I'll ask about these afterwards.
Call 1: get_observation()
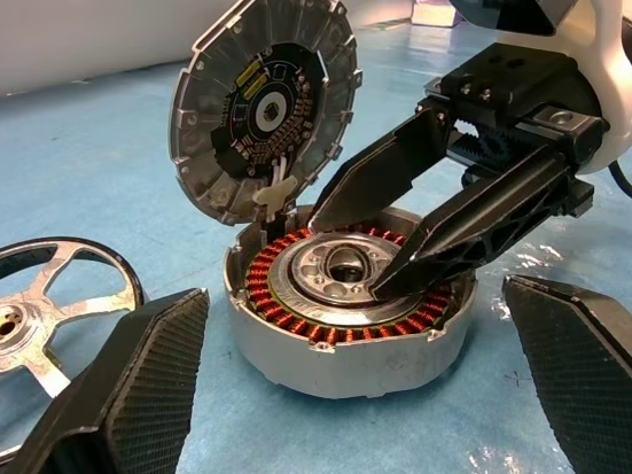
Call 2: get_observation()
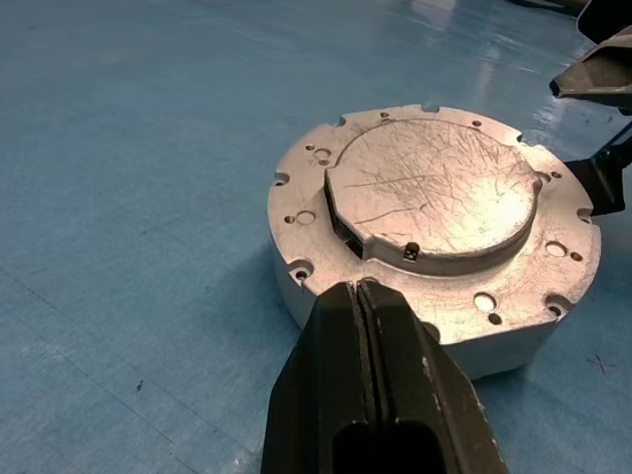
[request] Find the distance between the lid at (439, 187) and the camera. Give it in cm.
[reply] approx. 12.8 cm
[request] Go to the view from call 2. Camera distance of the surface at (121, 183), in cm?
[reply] approx. 17.8 cm
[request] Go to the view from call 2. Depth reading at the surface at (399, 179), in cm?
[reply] approx. 12.9 cm
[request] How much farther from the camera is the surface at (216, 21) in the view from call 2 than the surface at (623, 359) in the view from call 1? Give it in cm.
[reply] 32.5 cm
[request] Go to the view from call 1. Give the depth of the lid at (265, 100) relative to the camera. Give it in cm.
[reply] approx. 16.8 cm
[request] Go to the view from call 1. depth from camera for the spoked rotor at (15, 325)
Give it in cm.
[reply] approx. 14.0 cm
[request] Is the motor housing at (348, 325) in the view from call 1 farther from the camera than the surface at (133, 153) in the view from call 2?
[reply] no
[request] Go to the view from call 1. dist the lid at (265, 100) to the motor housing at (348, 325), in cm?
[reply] approx. 8.7 cm
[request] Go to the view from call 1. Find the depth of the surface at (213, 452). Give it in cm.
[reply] approx. 13.8 cm
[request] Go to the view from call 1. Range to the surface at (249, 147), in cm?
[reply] approx. 17.5 cm
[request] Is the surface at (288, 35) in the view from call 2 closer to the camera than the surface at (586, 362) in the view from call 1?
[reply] no
